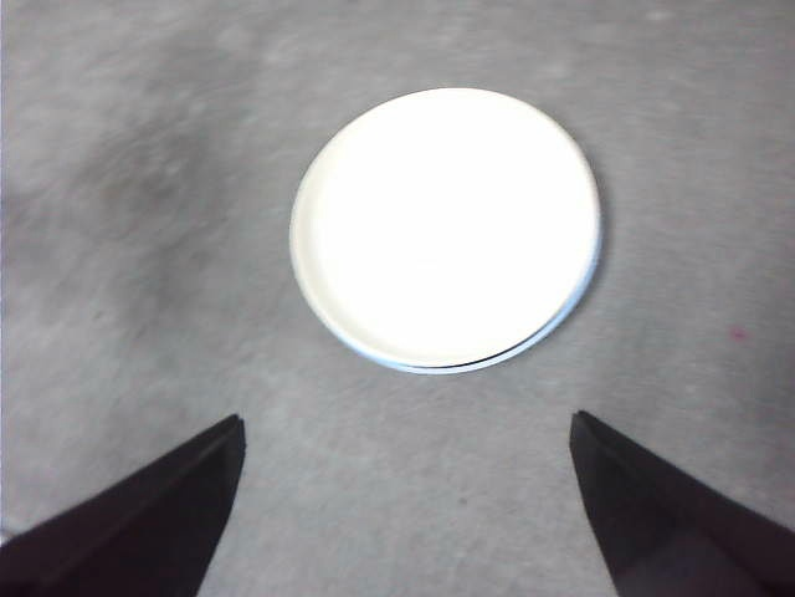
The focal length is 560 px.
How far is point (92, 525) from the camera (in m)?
0.078
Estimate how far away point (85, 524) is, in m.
0.079
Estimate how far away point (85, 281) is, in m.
0.453
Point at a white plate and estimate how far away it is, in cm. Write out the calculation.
Location: (445, 224)
Opposite edges: (291, 230), (599, 230)
Apparent size = 599 - 291 = 308 px
Actual size ~ 21.7 cm
Depth = focal length * actual size / apparent size = 560 * 21.7 / 308 = 39.5 cm
